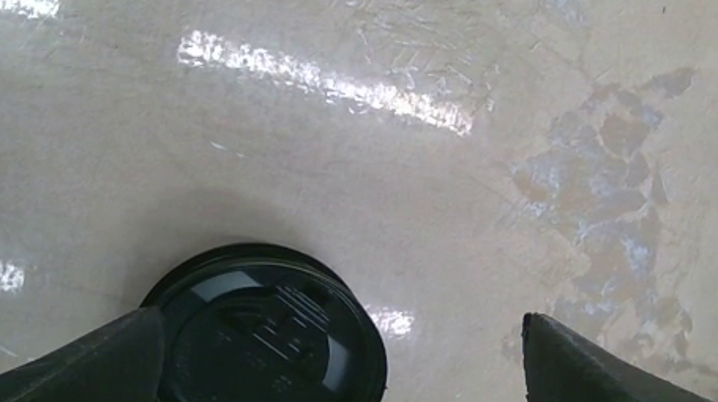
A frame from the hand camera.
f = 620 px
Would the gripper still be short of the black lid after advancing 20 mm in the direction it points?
yes
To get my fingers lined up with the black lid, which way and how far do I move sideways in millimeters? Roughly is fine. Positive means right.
-29
